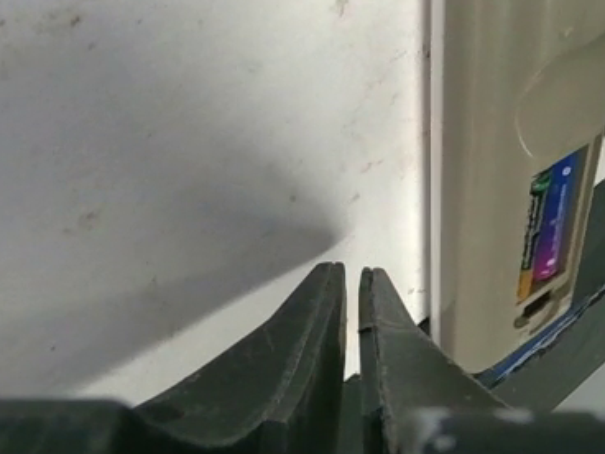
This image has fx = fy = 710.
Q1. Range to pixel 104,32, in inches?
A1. 4.1

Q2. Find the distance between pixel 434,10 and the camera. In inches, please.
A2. 5.3

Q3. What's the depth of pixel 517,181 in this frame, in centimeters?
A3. 15.6

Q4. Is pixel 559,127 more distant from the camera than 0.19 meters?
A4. No.

